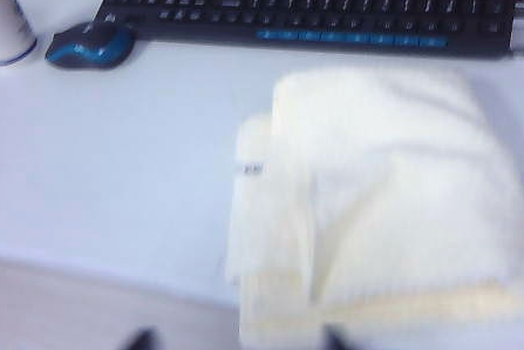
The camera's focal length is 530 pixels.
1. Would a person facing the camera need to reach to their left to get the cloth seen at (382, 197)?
yes
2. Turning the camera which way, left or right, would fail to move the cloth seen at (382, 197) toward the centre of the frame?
left
